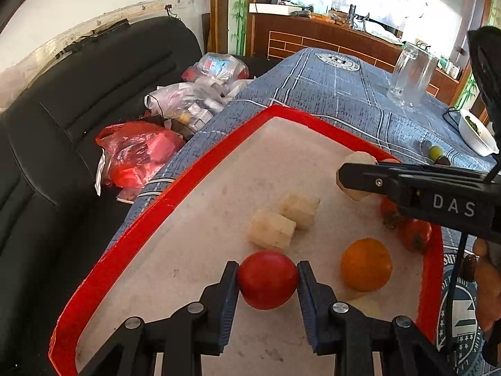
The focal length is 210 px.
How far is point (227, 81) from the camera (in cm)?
75.5
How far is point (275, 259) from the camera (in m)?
0.108
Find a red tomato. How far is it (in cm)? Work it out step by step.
Position in the image: (267, 276)
Endpoints: (241, 292), (295, 265)
Apparent span = √((295 − 241)² + (292 − 265)²) = 60 px
Real span ≈ 3.1 cm
Distance from the camera = focal length × real span / apparent span = 210 × 3.1 / 60 = 10.8 cm
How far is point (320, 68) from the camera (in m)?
0.390
